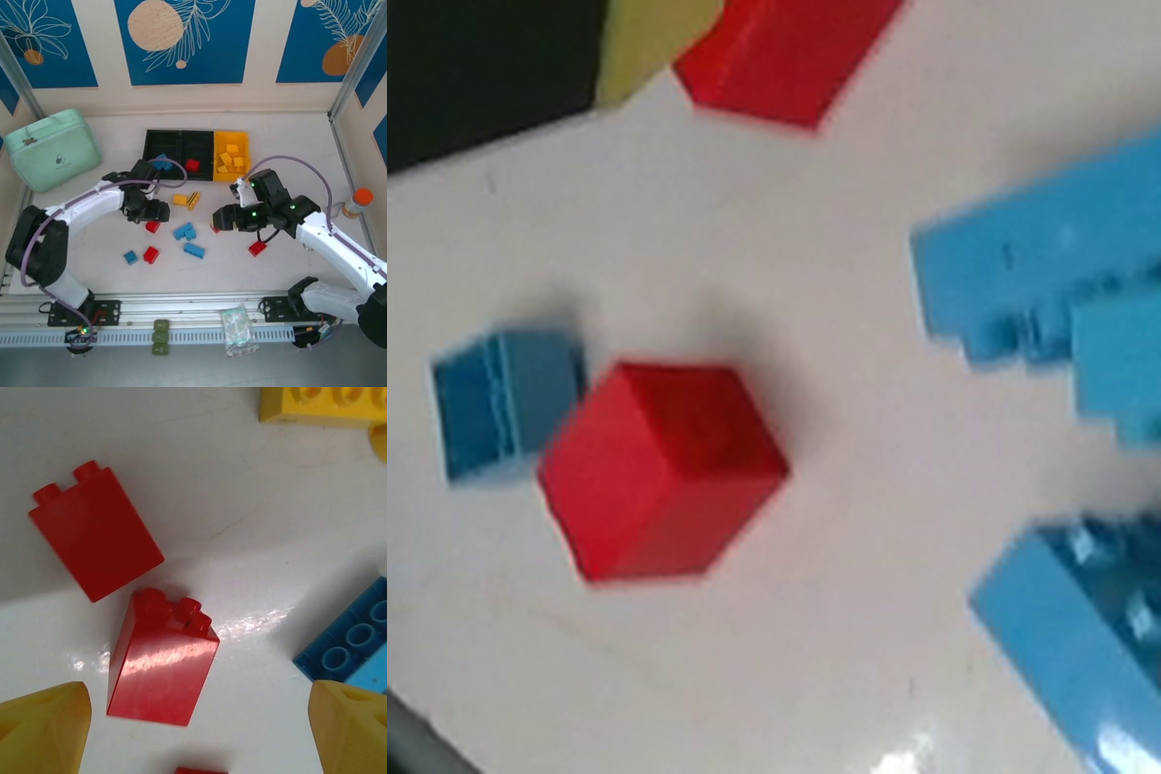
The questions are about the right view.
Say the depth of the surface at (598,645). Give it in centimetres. 37cm
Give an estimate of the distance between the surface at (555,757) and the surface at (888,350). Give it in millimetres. 151mm
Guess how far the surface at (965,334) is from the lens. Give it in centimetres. 25cm
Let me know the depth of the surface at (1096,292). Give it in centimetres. 23cm
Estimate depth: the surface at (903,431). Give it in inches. 12in
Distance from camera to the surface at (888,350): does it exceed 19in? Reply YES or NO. NO
